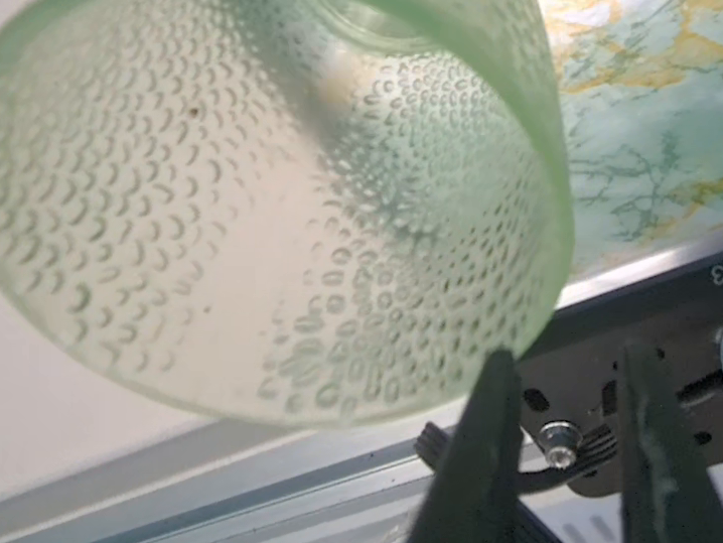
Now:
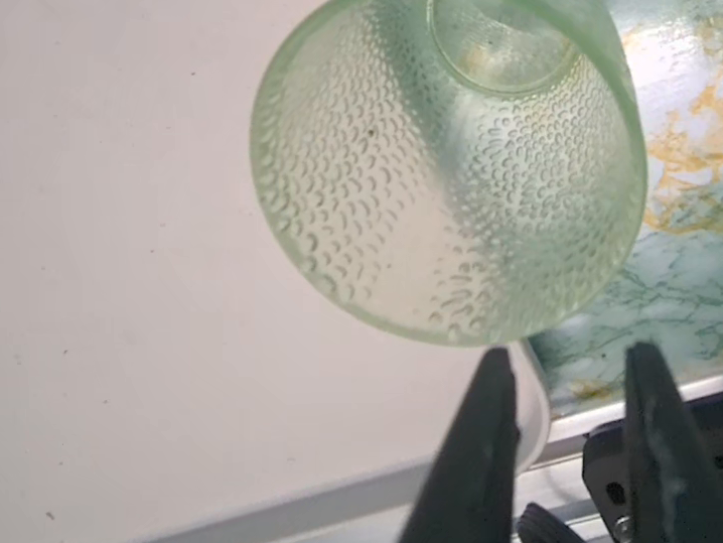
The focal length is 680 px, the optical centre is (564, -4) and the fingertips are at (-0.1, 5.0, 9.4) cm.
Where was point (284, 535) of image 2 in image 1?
[191, 466]
